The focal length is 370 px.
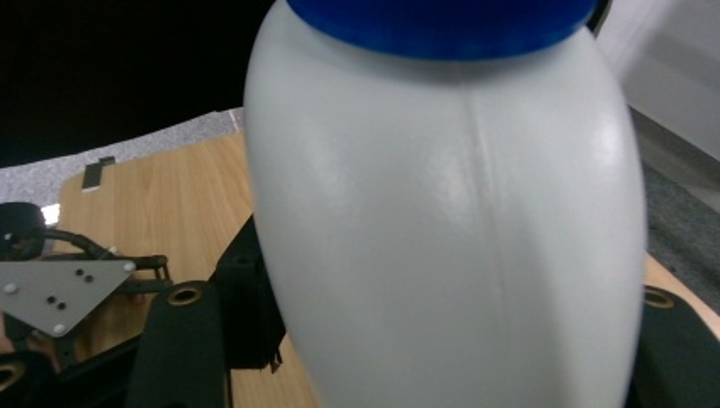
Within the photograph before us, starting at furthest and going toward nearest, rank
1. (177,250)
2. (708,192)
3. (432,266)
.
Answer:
(708,192), (177,250), (432,266)

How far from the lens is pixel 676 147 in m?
1.326

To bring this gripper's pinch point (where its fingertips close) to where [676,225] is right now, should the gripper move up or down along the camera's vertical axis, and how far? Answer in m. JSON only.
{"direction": "down", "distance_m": 0.062}

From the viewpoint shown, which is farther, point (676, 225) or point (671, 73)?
point (671, 73)

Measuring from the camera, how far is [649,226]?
1156 millimetres

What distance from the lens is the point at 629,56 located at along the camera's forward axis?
1.391m

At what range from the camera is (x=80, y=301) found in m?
0.242

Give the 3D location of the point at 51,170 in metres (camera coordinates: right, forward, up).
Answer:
(-1.138, 1.355, 0.121)

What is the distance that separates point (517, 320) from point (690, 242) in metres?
1.453

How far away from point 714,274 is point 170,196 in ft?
4.576

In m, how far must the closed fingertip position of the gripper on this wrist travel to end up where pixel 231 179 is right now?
0.404

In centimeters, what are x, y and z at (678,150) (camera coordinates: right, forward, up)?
(115.5, 132.6, 19.2)

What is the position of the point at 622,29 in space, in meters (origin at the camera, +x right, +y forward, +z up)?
(0.992, 1.382, 0.655)

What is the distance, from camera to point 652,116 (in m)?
1.379

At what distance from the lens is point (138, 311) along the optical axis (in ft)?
1.175

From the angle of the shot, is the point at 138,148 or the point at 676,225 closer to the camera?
the point at 676,225

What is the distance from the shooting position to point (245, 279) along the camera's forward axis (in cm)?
7.6

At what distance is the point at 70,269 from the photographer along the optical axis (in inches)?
9.51

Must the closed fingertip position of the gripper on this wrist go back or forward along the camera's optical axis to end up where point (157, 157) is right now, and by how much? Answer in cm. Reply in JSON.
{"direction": "forward", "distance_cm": 38.9}

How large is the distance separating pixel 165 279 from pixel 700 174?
1684 millimetres

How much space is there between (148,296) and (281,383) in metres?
0.165

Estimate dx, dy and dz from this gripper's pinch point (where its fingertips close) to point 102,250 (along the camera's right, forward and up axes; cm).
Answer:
(-19.9, 15.9, -2.8)

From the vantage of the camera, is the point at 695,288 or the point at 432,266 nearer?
the point at 432,266

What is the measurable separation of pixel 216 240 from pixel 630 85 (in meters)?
1.653

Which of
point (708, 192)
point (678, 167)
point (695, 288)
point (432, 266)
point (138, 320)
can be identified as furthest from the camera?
point (678, 167)

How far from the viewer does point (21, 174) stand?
1.344 metres
